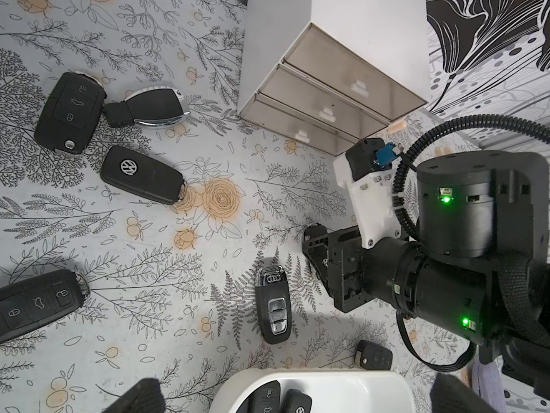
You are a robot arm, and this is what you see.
* **the black car key at (8, 312) left or right of hand:** left
* **fingertip approach offset of the black car key at (8, 312):** 86 mm
